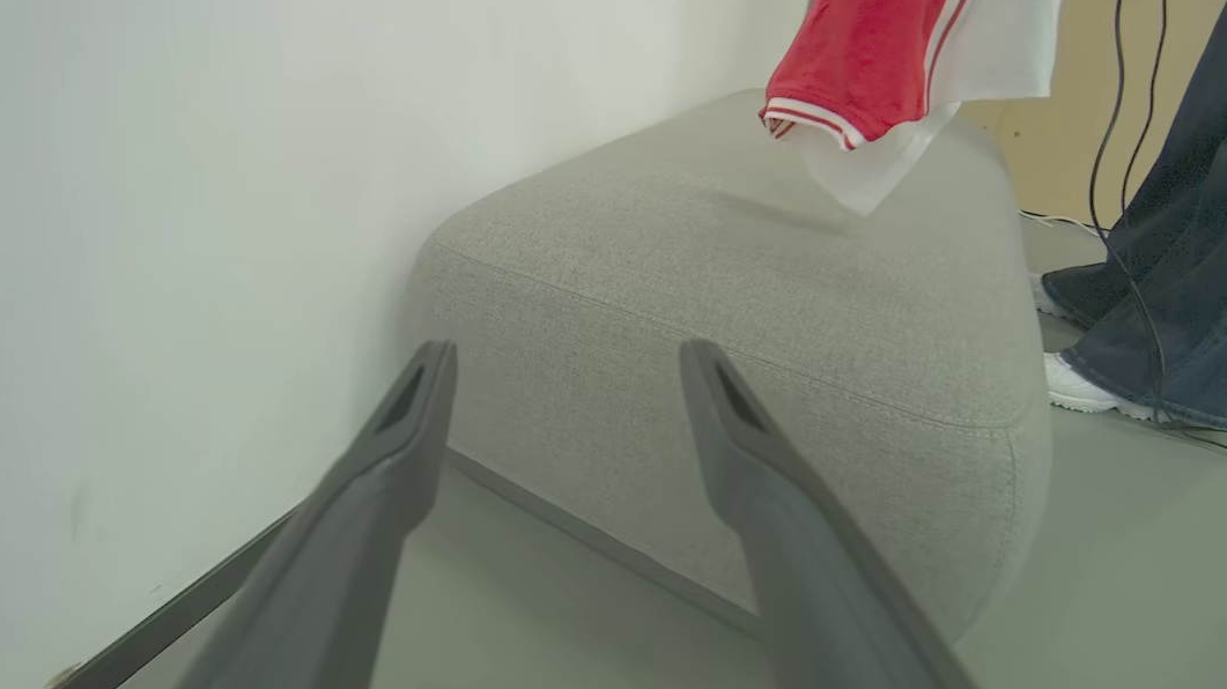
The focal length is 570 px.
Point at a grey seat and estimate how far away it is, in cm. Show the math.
Pixel: (743, 281)
Endpoints: (398, 323), (1043, 381)
Size in the image = sqrt((1043 - 398)^2 + (381 - 323)^2) = 648 px
True size ≈ 53.3 cm
Depth = focal length * true size / size in the image = 570 * 53.3 / 648 = 46.9 cm
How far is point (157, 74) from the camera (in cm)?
36.4
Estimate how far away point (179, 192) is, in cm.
40.1
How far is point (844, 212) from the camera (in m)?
0.53
